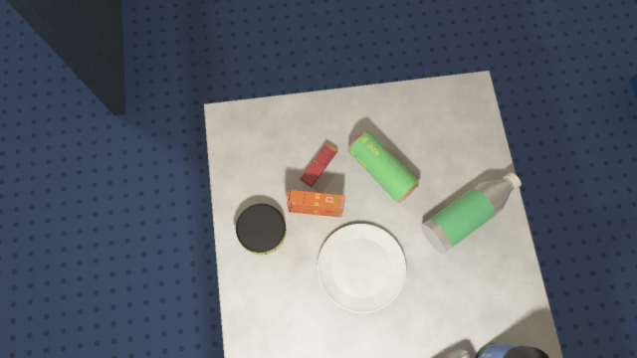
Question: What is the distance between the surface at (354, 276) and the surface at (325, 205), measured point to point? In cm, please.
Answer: ~14 centimetres

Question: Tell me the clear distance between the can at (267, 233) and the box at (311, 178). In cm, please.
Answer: ~7 centimetres

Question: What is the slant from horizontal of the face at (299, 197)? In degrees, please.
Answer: ~0 deg

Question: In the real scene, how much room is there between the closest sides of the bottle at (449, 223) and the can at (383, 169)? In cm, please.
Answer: ~5 centimetres

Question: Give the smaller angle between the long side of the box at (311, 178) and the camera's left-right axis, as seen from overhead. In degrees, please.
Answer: ~55 deg

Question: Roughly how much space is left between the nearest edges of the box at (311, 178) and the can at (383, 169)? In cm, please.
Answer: ~2 centimetres

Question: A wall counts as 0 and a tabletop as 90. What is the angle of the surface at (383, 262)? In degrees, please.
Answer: ~90 deg

